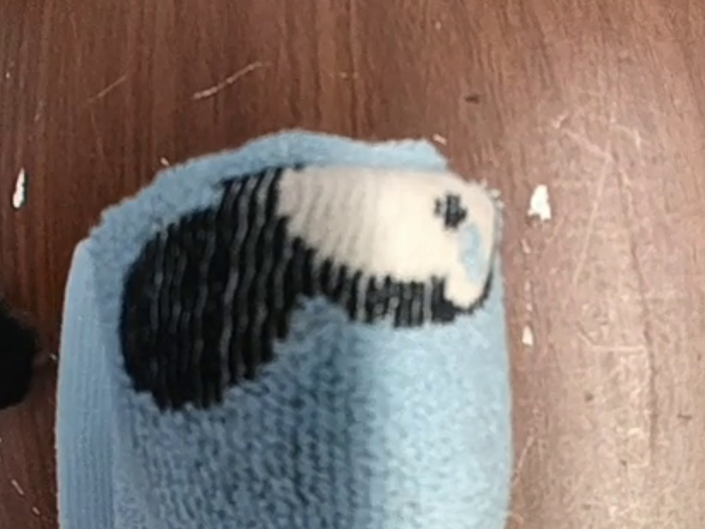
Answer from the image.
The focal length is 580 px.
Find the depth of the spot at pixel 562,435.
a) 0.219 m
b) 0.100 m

b

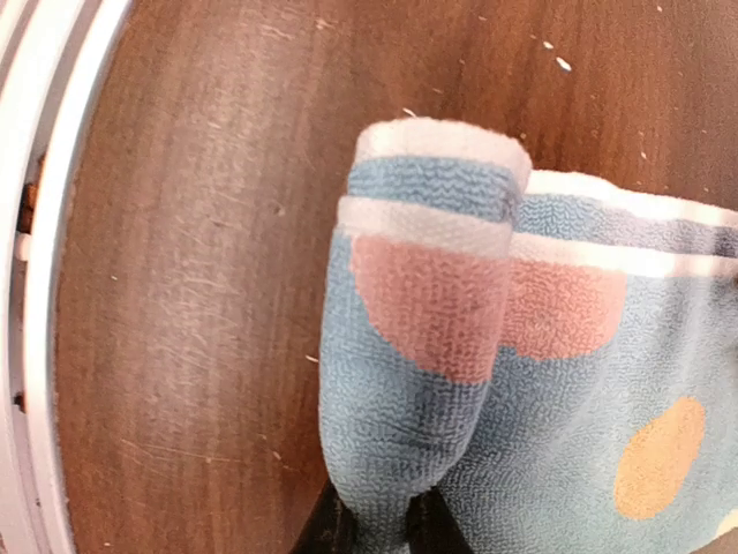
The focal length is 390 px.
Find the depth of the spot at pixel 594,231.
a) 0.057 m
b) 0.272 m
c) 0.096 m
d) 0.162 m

c

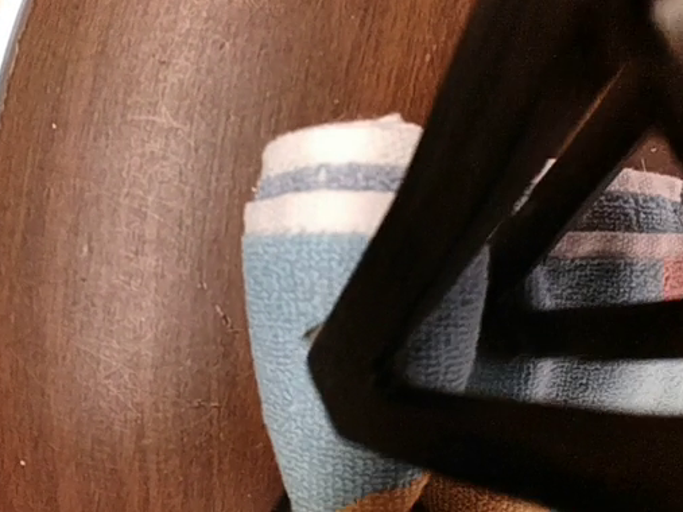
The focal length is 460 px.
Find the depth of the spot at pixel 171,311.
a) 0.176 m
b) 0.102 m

b

